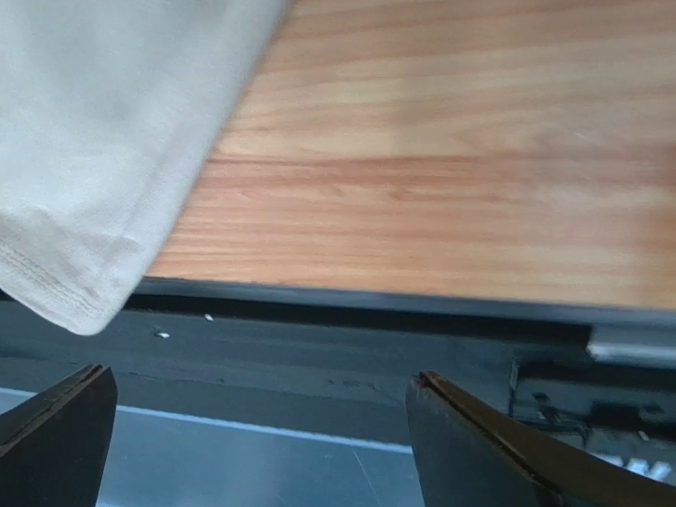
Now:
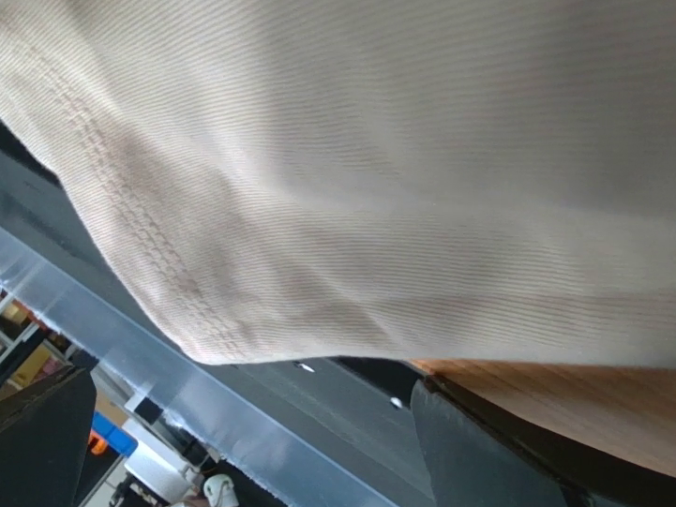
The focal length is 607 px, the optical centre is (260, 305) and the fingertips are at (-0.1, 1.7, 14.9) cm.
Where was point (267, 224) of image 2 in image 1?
[71, 222]
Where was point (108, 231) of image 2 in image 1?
out of view
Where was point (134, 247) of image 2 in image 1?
[16, 273]
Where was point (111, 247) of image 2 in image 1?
[4, 279]
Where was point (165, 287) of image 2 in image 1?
[40, 289]
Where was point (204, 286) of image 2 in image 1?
[59, 276]
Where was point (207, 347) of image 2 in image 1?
[78, 317]
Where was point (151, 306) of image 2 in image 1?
[38, 307]
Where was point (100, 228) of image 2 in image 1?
out of view
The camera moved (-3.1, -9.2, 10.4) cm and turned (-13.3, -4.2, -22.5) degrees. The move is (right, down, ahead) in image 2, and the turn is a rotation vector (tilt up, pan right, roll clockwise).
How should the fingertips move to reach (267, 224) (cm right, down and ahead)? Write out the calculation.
In image 1: (71, 222)
Lens distortion: small
With the camera's turn undone = (71, 222) rotated by (13.3, 4.2, 22.5) degrees = (183, 14)
Shift in y = 14 − 224 = -210 px
Pixels from centre = 14 − 305 = -291 px
Depth = (focal length × move down − pixels from centre × move ahead) ÷ shift = (607 × (-9.2) − (-291) × 10.4) ÷ (-210) = (-5584.4 − (-3026.4)) ÷ (-210) = -2558 ÷ (-210) = 12.2 cm
Right of the camera = (x − centre x) × depth ÷ focal length = (267 − 260) × 12.2 ÷ 607 = 0.1 cm
Down from the camera = (y − centre y) × depth ÷ focal length = (224 − 305) × 12.2 ÷ 607 = -1.6 cm
Offset = (right, down, depth) − fingertips = (0.1, -1.6, 12.2) − (-0.1, 1.7, 14.9) = (0.2, -3.3, -2.7) cm
Between the fingers? no
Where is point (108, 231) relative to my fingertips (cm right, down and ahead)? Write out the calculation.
In image 1: out of view, so can't triangulate
Depth by eye ≈ 14.3 cm
Right of the camera = (x − centre x) × depth ÷ focal length = (108 − 260) × 14.3 ÷ 607 = -3.6 cm
Down from the camera = (y − centre y) × depth ÷ focal length = (231 − 305) × 14.3 ÷ 607 = -1.7 cm
Offset = (right, down, depth) − fingertips = (-3.6, -1.7, 14.3) − (-0.1, 1.7, 14.9) = (-3.5, -3.4, -0.6) cm
Between the fingers? no
